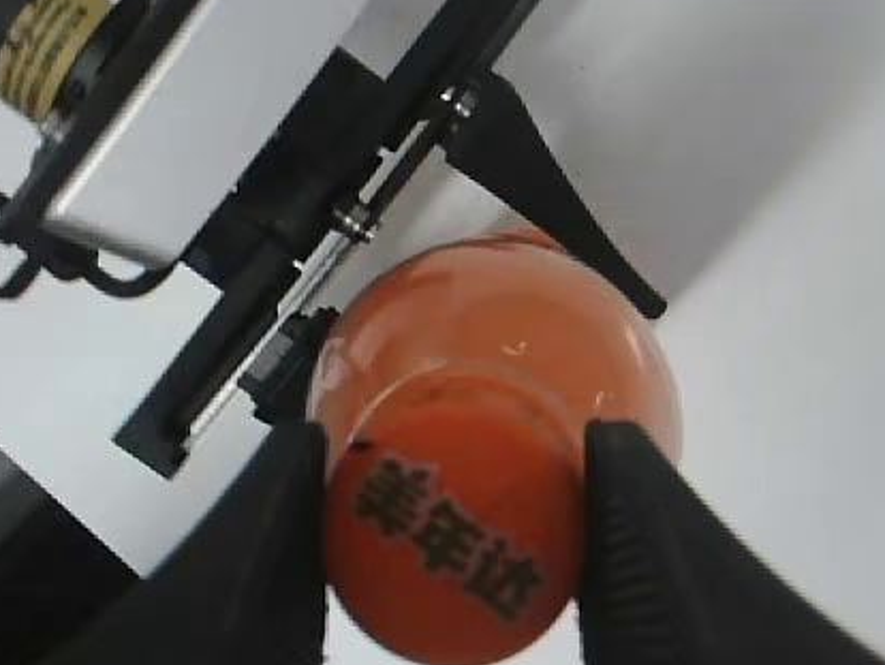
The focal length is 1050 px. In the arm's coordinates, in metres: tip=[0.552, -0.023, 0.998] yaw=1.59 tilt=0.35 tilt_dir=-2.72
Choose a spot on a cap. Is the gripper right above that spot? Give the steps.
Cap: pixel (452, 527)
Going straight down, the gripper lands at: (458, 506)
Error right in the image ≈ 0.001 m
Error up in the image ≈ 0.002 m
Image right, in the arm's axes = (cos(yaw), sin(yaw)) = (cos(1.59), sin(1.59)) = (-0.019, 1.000)
Image up, in the arm's axes = (-sin(yaw), cos(yaw)) = (-1.000, -0.019)
Move = error right × image right + error up × image up = 0.001 × (-0.019, 1.000) + 0.002 × (-1.000, -0.019) = (-0.002, 0.001) m
Goal = tip + move = (0.552, -0.023) + (-0.002, 0.001) = (0.550, -0.022) m
Length of the move = √((-0.002)² + 0.001²) = 0.002 m
Lined up (within 0.02 m)? 0.002 < 0.02, so yes
